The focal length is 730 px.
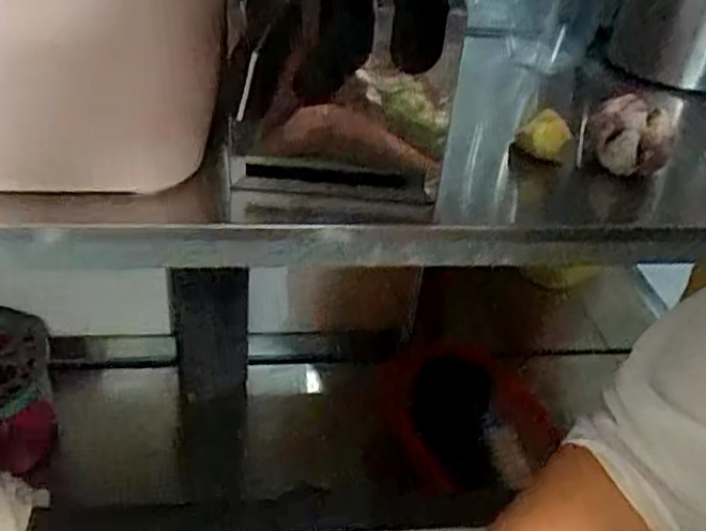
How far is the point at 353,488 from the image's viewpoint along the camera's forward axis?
0.885m

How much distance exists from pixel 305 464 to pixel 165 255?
0.529m

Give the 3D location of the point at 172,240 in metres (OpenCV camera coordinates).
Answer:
(-0.096, -0.013, 0.387)

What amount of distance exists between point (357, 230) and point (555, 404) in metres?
0.597

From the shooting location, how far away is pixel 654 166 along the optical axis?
46.9 cm

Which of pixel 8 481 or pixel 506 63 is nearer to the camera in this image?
pixel 8 481

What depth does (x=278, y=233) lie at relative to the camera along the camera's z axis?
397mm

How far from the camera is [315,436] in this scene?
33.97 inches

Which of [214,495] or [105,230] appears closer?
[105,230]

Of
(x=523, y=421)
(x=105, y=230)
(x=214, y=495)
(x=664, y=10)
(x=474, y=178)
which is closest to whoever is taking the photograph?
(x=105, y=230)

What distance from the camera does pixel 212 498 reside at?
828 millimetres

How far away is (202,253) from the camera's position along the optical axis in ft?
1.295

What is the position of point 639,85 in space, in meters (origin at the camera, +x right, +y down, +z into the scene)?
(0.237, -0.149, 0.604)

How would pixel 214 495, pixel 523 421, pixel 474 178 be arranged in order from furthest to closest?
pixel 523 421
pixel 214 495
pixel 474 178

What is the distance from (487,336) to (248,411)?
298 mm

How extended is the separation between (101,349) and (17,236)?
18.56 inches

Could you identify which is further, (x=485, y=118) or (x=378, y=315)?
(x=378, y=315)

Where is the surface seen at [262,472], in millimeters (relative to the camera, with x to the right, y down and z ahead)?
(-105, 240, 847)

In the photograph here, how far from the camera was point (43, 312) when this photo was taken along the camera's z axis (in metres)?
0.774

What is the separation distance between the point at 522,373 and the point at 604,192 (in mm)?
468

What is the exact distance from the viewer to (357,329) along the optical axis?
0.865 m

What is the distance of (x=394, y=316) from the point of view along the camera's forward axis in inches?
34.01

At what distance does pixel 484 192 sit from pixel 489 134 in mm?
58
